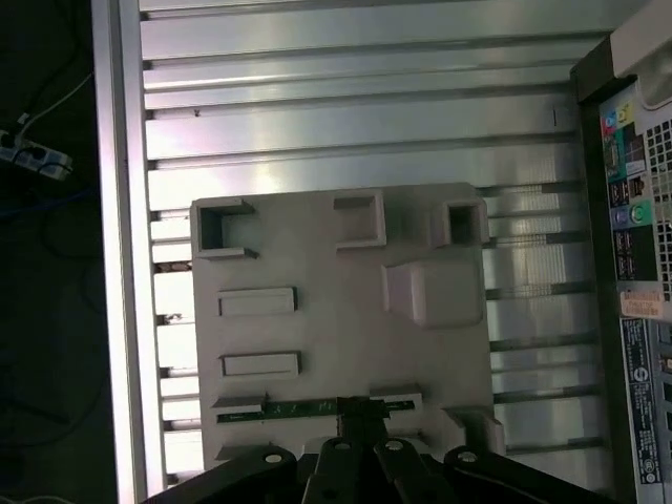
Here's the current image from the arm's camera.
Question: Where along the depth axis is the upright post at pixel <431, 289>, counting from the camera (cm)?
Answer: Approximately 17.2 cm

Question: Where along the depth axis is the grey plastic fixture at pixel <315, 273>, counting from the camera (cm)?
Answer: Approximately 30.9 cm

Question: Compute the depth of the spot at pixel <171, 152> in camera coordinates. Use cm.
Answer: Approximately 31.9 cm

Question: What's the range from the camera to the spot at pixel <540, 39> (cm)?
Answer: Approximately 32.6 cm

Question: how far between the spot at pixel <211, 60> and the upright post at pixel <431, 289>
Use cm.
Answer: Approximately 26.5 cm

Question: Determine whether the spot at pixel <211, 60> is located at a distance greater than 15 cm from the camera. True or false?
Answer: True

Question: Please estimate how far the spot at pixel <540, 39> lies from the grey plastic fixture at pixel <315, 273>. Use cm.
Answer: Approximately 25.6 cm

Question: So how far away from us is the spot at pixel <478, 417> in this picture (cm)?
Answer: Approximately 29.3 cm

